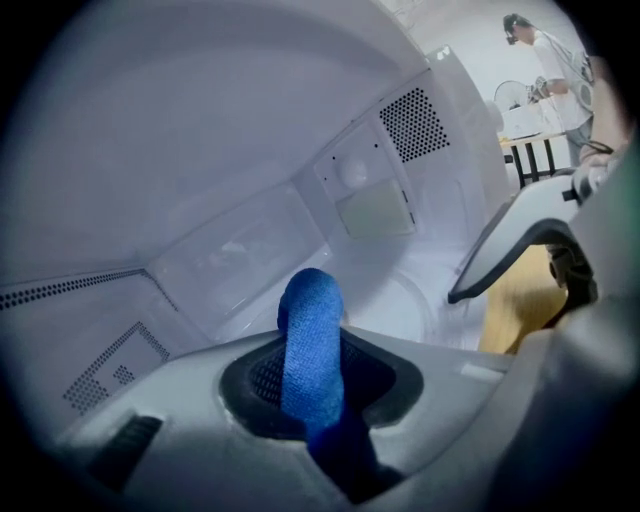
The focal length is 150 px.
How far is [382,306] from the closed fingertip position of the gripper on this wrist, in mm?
60

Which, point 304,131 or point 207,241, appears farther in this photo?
point 207,241

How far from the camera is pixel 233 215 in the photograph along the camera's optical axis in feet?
0.73

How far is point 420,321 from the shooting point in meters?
0.10

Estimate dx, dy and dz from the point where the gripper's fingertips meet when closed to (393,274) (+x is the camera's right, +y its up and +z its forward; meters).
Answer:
(0.079, 0.028, 0.056)

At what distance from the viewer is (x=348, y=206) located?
212mm

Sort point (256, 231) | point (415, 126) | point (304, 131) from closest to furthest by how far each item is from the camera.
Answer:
point (415, 126) < point (304, 131) < point (256, 231)

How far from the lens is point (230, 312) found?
0.23 meters

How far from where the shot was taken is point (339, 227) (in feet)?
0.84

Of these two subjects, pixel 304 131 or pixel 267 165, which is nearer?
pixel 304 131

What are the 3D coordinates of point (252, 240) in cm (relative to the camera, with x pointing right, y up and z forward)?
(-11.4, 2.2, 24.8)

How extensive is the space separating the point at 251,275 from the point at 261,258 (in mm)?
35

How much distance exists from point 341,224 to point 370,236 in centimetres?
5.6

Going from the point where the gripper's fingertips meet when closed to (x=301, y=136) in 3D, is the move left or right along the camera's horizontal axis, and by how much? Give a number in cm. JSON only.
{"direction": "left", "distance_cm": 2.8}

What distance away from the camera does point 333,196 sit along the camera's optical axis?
0.22 meters

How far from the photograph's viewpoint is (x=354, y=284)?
0.19 metres

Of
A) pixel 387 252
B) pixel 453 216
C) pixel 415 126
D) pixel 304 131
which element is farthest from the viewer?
pixel 387 252

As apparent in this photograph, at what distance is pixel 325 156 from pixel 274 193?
11.5 centimetres

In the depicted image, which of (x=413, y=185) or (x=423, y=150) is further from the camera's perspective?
(x=413, y=185)

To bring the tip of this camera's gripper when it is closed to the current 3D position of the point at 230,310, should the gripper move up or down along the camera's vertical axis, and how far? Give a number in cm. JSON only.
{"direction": "down", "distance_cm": 4.6}

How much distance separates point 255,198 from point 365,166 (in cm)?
18.0

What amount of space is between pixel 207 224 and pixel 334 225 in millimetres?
208

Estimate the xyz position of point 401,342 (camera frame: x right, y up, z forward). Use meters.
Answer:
(0.043, -0.046, 0.066)

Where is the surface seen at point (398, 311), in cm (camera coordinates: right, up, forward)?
(7.1, -5.2, 12.1)

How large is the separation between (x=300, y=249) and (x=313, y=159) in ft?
0.55

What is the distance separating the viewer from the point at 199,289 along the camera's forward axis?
0.651ft

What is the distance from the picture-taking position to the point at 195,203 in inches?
5.63
